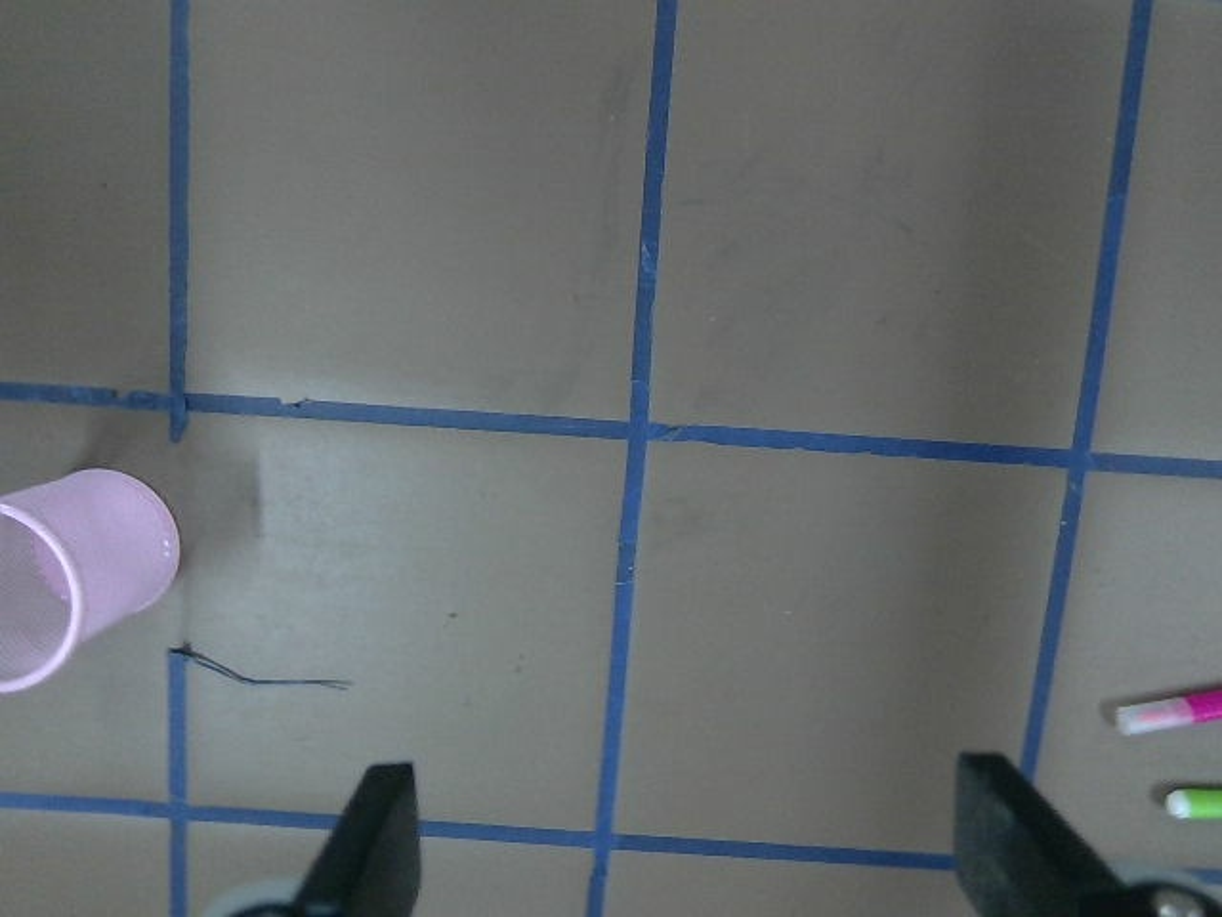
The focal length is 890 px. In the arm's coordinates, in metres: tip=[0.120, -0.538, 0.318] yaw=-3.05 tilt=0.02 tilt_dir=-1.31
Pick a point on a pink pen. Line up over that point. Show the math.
Pink pen: pixel (1138, 721)
Going straight down, the gripper lands at: (640, 507)
Offset right in the image ≈ 0.277 m
Offset up in the image ≈ -0.126 m
Image right, in the arm's axes = (cos(yaw), sin(yaw)) = (cos(-3.05), sin(-3.05)) = (-0.996, -0.091)
Image up, in the arm's axes = (-sin(yaw), cos(yaw)) = (0.091, -0.996)
Move = offset right × image right + offset up × image up = 0.277 × (-0.996, -0.091) + (-0.126) × (0.091, -0.996) = (-0.287, 0.100) m
Goal = tip + move = (0.120, -0.538) + (-0.287, 0.100) = (-0.167, -0.438) m
Length of the move = √((-0.287)² + 0.100²) = 0.304 m
Lined up before moving (within 0.02 m)? 0.304 ≥ 0.02, so no
